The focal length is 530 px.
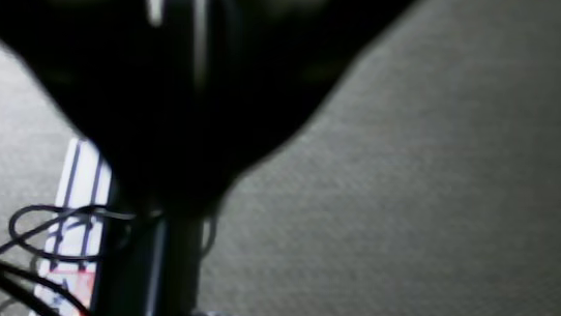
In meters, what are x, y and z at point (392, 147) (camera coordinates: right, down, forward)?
(0.158, -0.015, 0.797)

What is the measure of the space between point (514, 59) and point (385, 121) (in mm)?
259

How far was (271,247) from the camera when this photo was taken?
2.223 feet

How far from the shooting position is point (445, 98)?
871 mm

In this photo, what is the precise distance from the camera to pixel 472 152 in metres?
0.806

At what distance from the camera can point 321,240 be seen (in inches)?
27.20

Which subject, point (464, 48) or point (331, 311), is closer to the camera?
point (331, 311)

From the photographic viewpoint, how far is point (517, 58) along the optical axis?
0.941 meters

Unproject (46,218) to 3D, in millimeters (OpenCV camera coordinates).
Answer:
(-296, 80, 642)

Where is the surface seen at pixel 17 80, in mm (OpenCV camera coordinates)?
(-421, -122, 790)

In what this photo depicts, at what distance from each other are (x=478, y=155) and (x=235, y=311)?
40.6 centimetres

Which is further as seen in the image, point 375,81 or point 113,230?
point 375,81

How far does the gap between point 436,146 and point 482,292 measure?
0.684 ft

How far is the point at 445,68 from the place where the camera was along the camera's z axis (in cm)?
91.5

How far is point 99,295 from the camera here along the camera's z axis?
0.559 metres

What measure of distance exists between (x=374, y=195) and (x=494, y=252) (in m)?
0.139

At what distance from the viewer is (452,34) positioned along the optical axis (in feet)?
3.196

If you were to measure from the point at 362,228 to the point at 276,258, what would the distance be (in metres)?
0.119

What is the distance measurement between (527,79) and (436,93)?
0.139 m

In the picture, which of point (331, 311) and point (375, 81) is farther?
point (375, 81)

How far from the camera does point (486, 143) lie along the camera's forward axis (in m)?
0.819
